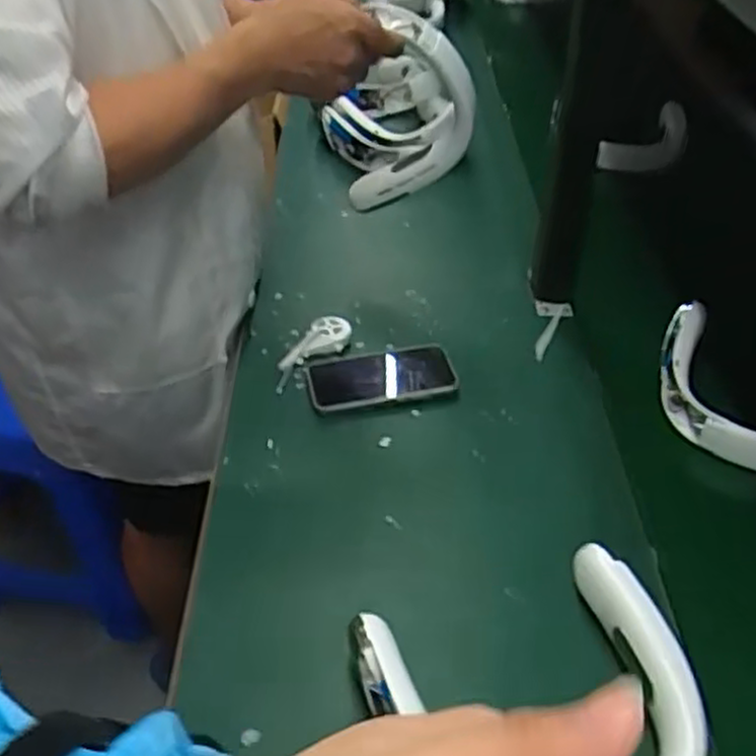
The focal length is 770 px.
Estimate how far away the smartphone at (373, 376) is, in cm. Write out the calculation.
Edge pixels: (307, 388), (453, 367)
Actual size across the line of sight ~ 15.5 cm
Size in the image = sqrt((453 - 307)**2 + (388 - 367)**2) = 148 px
Distance = focal length * actual size / size in the image = 770 * 15.5 / 148 = 80.6 cm
